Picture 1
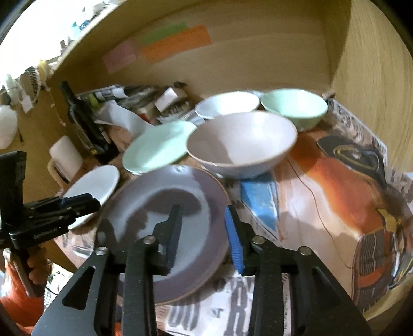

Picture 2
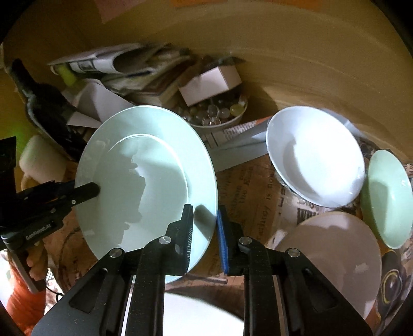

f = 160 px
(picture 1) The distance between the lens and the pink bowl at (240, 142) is 27 cm.
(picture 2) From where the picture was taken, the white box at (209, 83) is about 18 cm away.
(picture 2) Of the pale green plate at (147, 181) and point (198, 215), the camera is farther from the pale green plate at (147, 181).
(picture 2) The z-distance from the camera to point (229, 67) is 19 cm.
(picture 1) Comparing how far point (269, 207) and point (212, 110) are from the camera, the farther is point (212, 110).
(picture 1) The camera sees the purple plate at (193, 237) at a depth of 16 cm.
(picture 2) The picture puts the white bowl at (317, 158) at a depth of 19 cm.
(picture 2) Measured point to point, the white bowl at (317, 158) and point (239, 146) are 12 cm apart.
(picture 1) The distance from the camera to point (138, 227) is 19 cm.
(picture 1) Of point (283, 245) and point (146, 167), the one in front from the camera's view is point (283, 245).
